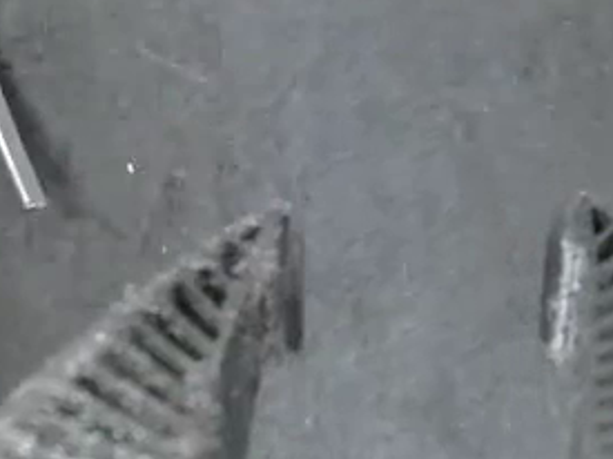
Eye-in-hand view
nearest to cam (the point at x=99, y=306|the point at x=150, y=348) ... The point at x=150, y=348
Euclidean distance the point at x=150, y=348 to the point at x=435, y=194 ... 10 cm
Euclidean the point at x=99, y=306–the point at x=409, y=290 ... 6 cm
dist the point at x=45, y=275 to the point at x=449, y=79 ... 9 cm
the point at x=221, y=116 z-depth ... 20 cm
